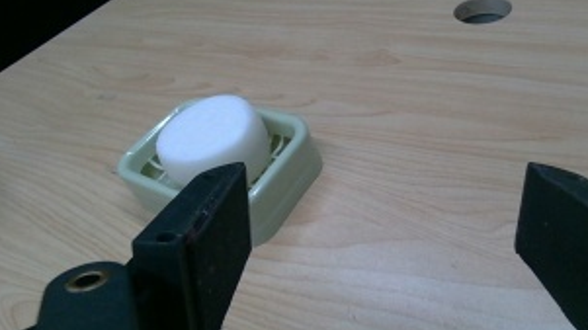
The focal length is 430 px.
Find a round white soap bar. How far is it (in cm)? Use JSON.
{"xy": [213, 135], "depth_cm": 24.8}
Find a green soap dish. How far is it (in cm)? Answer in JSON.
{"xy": [282, 184], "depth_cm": 25.1}
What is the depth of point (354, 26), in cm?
40.8
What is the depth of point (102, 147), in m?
0.36
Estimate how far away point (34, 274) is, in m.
0.28
